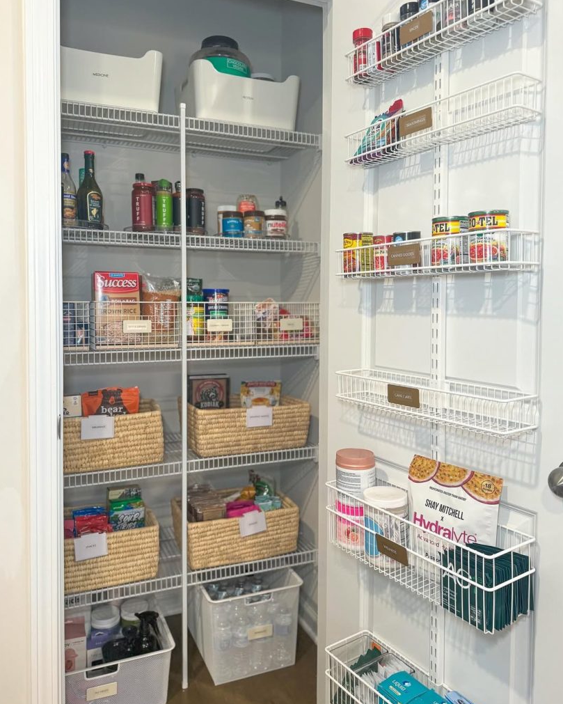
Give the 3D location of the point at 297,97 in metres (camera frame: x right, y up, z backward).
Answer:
(0.06, 0.99, -2.35)

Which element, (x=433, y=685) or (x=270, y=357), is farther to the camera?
(x=270, y=357)

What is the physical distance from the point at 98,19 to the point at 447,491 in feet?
7.36

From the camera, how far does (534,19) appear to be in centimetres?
117

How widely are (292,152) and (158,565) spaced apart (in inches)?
70.7

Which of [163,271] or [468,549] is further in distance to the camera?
[163,271]

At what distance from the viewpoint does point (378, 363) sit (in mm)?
1681

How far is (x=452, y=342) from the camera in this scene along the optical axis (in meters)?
1.42

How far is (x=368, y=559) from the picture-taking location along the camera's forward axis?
4.96ft

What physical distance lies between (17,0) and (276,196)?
4.56 feet

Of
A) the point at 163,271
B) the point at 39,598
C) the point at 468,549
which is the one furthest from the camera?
the point at 163,271

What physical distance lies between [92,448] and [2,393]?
20.0 inches

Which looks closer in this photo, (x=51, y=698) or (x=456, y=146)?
(x=456, y=146)

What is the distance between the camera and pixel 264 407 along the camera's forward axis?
2349 mm

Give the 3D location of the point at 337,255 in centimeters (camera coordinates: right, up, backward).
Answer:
(17, 30, -184)

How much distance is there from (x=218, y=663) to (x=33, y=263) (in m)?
1.58

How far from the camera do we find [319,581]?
2060 millimetres

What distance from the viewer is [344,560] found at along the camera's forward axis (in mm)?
1815

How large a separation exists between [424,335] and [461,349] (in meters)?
0.13

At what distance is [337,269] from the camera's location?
1.84 m

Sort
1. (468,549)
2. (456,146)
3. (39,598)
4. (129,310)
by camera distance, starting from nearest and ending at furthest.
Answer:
(468,549), (456,146), (39,598), (129,310)

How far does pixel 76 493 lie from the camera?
246 centimetres

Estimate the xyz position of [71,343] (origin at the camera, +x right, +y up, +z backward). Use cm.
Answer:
(-73, 3, -209)
